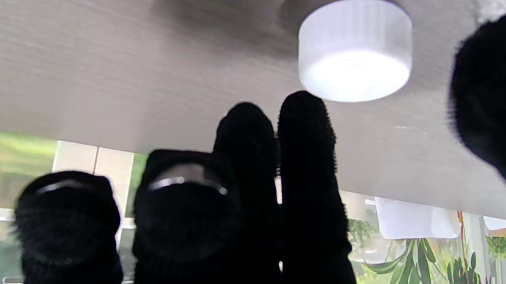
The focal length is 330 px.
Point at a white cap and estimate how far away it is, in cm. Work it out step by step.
Pixel: (357, 30)
Edge pixels: (299, 49), (411, 49)
Apparent size = 411 - 299 = 112 px
True size ≈ 2.8 cm
Depth = focal length × true size / apparent size = 330 × 2.8 / 112 = 8.2 cm
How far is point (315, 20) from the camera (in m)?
0.088
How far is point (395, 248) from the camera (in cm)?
60.0
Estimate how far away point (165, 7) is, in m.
0.095
